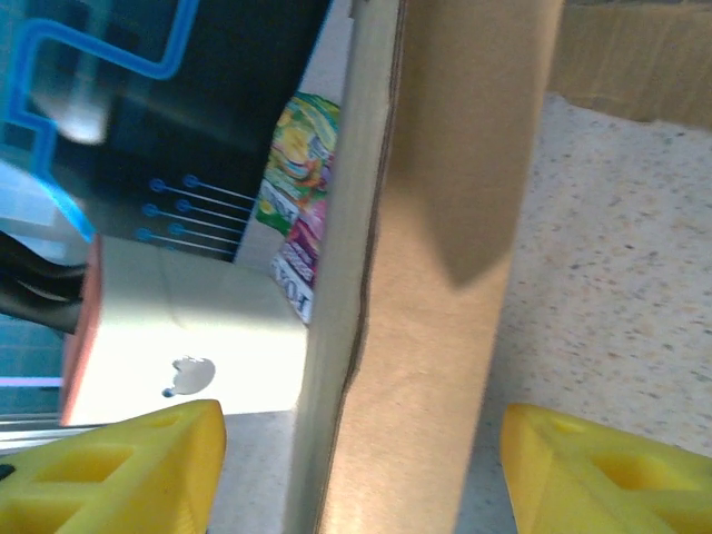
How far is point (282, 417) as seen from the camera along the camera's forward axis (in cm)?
46.3

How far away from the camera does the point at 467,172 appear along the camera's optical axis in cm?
11.0

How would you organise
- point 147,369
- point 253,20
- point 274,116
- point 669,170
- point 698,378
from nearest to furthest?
point 698,378 < point 669,170 < point 147,369 < point 253,20 < point 274,116

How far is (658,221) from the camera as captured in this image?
21.5cm

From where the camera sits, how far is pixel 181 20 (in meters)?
0.504

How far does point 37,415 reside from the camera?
639 mm

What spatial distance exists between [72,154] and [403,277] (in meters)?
0.553

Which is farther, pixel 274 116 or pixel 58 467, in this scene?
pixel 274 116

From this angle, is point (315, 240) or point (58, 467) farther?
point (315, 240)

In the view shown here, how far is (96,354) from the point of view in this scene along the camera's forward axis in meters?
0.311

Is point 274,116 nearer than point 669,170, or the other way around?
point 669,170

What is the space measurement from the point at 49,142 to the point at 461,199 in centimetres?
56.2

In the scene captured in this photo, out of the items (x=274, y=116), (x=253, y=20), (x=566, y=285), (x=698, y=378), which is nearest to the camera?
(x=698, y=378)

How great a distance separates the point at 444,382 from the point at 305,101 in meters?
0.427

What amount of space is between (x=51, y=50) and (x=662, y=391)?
24.21 inches

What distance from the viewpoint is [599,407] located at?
22.1cm

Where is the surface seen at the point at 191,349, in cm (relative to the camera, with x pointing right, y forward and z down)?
(-13.4, 35.3, 6.8)

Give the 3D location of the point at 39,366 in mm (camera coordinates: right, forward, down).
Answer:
(-454, 614, 144)

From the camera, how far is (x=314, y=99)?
1.581ft

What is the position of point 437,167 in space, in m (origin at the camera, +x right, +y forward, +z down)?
(0.021, 0.110, -0.025)

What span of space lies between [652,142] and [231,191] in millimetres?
527

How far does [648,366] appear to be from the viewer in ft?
0.681

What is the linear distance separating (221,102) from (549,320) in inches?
19.43
